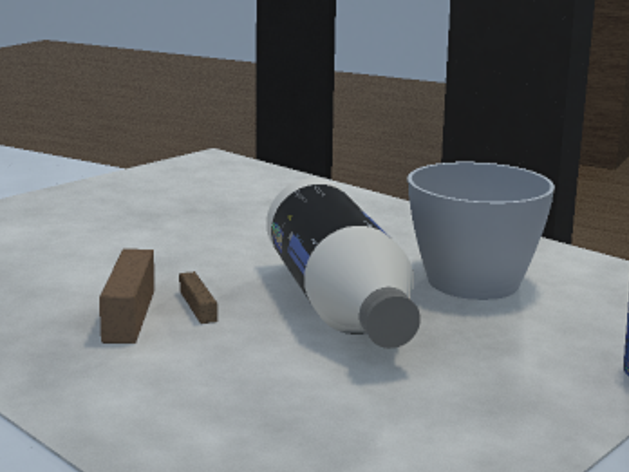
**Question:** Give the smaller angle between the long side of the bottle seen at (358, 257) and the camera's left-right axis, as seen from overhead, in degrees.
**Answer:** 75

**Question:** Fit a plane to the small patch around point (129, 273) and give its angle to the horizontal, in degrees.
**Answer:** 0

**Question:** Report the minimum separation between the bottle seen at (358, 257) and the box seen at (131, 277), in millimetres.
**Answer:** 81

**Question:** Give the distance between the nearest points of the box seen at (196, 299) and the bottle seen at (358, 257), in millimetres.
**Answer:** 51

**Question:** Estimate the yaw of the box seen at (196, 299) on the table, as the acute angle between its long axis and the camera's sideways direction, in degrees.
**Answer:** 69

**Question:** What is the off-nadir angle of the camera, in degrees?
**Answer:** 70

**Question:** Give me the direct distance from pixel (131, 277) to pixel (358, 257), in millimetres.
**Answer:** 137

